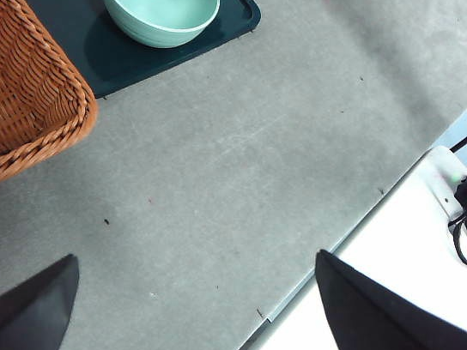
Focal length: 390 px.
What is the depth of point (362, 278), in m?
0.101
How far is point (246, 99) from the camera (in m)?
0.442
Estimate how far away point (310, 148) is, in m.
0.448
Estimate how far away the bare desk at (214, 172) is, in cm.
38.8
